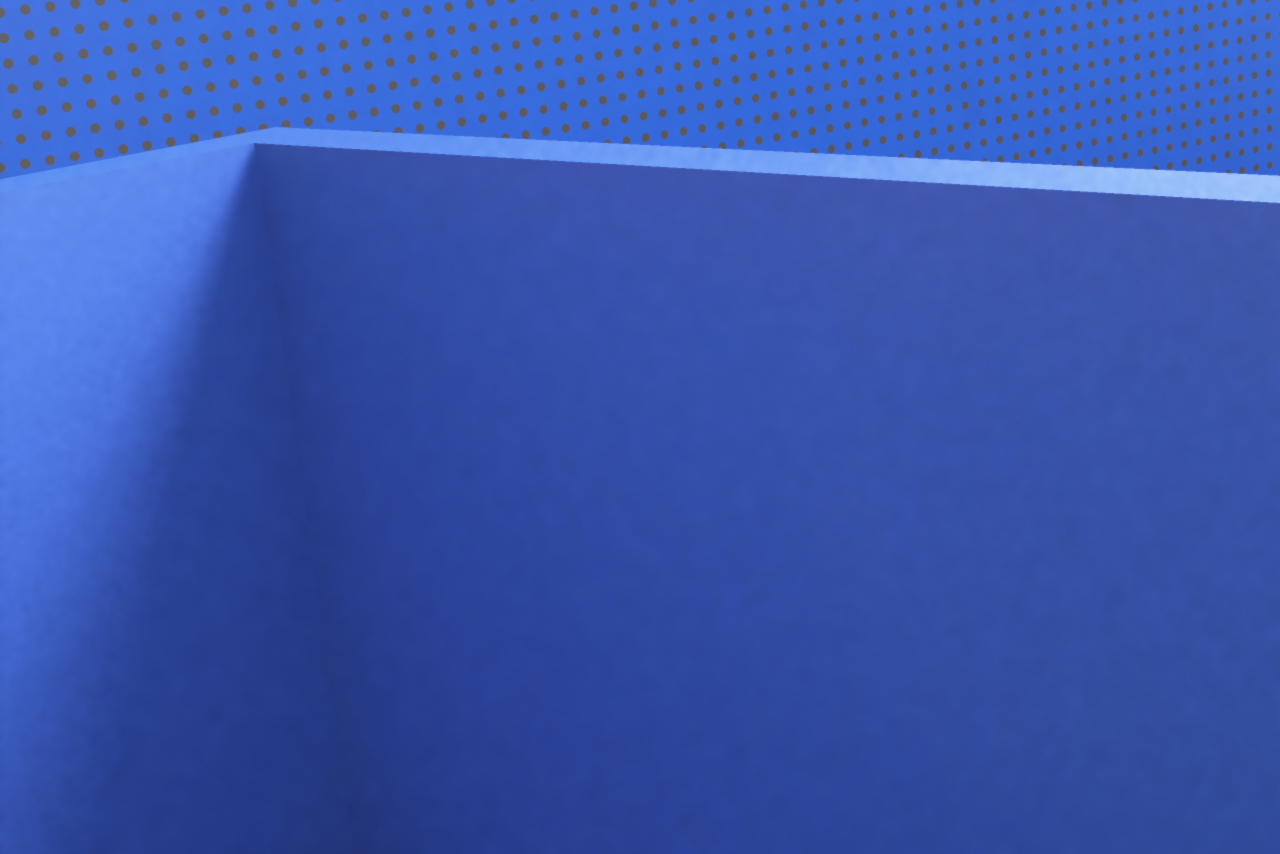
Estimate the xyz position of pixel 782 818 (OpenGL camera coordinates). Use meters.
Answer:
(0.016, -0.044, -0.242)

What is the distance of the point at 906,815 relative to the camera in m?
0.23

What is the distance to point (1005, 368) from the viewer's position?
20.3cm

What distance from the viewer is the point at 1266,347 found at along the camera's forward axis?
0.18 m

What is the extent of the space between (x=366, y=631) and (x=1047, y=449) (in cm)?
12.2

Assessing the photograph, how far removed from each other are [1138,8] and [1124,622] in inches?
172.64

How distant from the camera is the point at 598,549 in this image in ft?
0.83

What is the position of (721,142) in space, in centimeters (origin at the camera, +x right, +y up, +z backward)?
(15.2, 52.9, -399.1)

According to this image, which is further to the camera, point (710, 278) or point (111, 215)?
point (111, 215)

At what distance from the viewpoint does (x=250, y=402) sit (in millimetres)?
289

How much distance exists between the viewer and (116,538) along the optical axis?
0.28 metres

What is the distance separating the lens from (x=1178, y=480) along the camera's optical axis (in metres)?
0.19

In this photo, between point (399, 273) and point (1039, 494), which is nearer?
point (1039, 494)

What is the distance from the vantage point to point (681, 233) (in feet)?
0.76

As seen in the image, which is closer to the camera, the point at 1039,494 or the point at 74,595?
the point at 1039,494

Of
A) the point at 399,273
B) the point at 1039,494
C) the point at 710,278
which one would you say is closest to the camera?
the point at 1039,494

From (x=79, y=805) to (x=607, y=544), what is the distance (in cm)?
8.2

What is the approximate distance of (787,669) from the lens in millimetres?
235

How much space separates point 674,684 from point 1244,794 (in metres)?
0.07

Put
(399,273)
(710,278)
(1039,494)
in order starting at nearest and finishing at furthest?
(1039,494) < (710,278) < (399,273)

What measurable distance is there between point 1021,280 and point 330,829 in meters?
0.15

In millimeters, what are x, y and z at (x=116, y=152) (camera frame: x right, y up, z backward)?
(-847, 444, -3472)

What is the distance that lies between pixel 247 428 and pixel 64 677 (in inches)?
1.60
